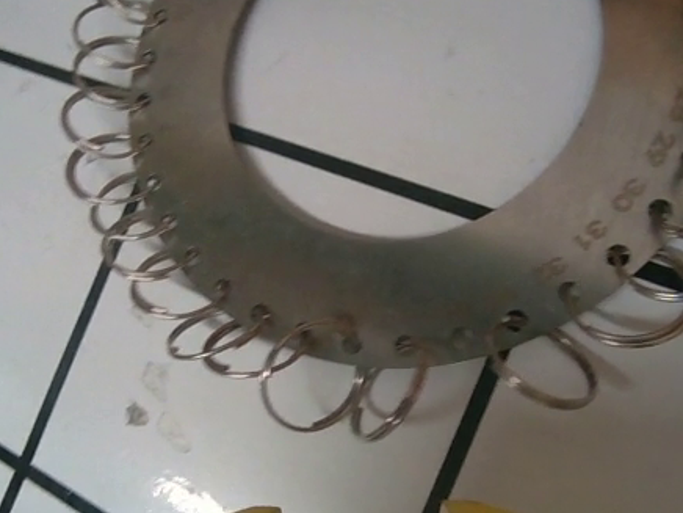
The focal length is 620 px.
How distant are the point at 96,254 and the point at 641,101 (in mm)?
133

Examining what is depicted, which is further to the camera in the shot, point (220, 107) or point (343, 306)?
point (220, 107)

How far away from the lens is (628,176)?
124 mm

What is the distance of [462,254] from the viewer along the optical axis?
0.131m

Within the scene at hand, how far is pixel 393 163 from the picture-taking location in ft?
0.464

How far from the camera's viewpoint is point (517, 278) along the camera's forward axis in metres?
0.126

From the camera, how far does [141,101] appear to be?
0.165m

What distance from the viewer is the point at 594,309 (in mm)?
122

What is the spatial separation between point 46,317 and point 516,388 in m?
0.121

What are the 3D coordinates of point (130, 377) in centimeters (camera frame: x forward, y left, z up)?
(15.1, 5.2, -3.0)

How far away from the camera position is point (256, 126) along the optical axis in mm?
155

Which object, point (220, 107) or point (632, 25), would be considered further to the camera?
point (220, 107)

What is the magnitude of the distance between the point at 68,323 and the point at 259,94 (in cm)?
7.7

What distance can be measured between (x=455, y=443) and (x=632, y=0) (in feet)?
0.322

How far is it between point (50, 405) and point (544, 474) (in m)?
0.122

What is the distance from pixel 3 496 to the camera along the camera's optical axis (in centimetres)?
15.6

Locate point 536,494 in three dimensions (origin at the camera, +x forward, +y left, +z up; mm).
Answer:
(117, -38, -47)

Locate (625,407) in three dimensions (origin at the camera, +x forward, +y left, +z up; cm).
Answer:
(11.6, -5.5, -2.9)

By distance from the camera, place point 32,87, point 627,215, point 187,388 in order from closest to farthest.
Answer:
point 627,215 → point 187,388 → point 32,87

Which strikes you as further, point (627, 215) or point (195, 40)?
point (195, 40)

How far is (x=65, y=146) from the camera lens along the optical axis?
0.569 ft

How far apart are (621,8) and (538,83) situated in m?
0.022

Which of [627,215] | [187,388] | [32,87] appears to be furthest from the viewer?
[32,87]
